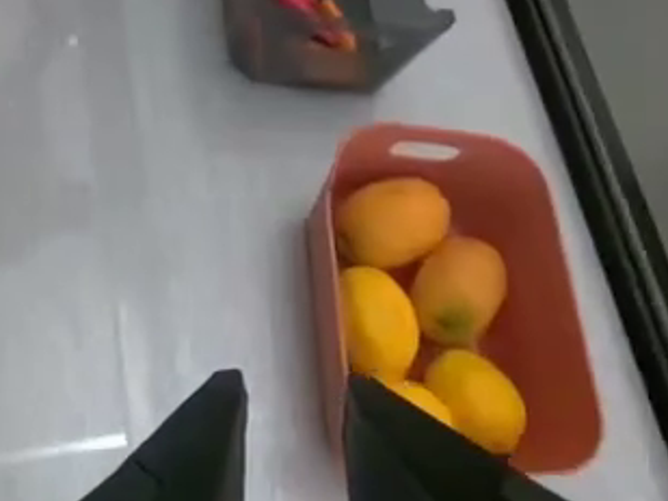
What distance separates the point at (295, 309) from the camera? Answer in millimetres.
439 mm.

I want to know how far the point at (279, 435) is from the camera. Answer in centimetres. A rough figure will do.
40 cm.

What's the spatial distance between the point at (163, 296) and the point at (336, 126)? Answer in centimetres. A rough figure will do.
19 cm.

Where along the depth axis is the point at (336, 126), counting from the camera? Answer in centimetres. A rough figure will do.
51 cm.

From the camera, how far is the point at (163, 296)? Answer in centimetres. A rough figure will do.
40 cm.

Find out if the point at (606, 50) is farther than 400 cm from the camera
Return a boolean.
False

